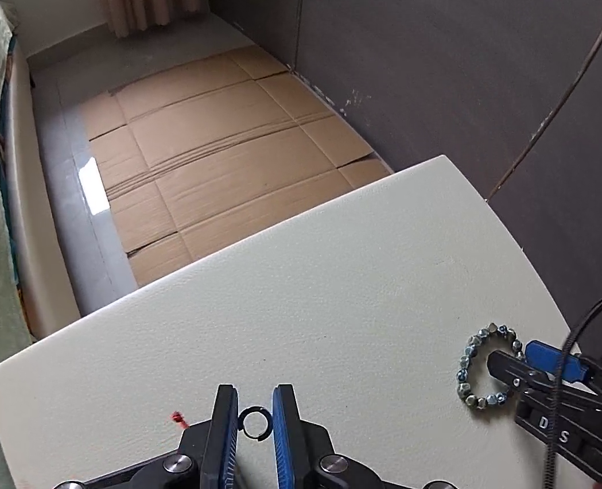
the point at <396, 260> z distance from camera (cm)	25.7
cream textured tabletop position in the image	<336, 302>
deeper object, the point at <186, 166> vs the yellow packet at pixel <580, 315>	not found
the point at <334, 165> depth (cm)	90.0
